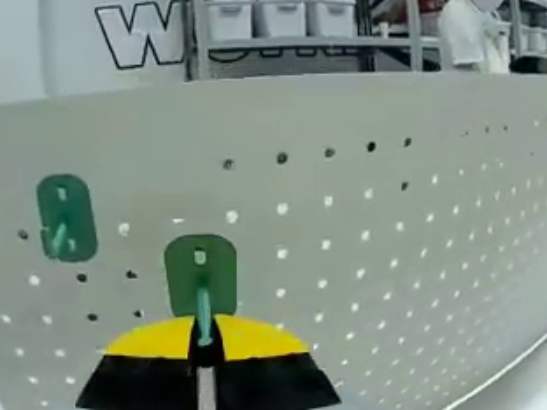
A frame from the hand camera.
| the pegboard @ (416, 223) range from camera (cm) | 22.3 |
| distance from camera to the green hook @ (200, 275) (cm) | 12.2 |
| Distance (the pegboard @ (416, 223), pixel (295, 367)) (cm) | 16.8 |
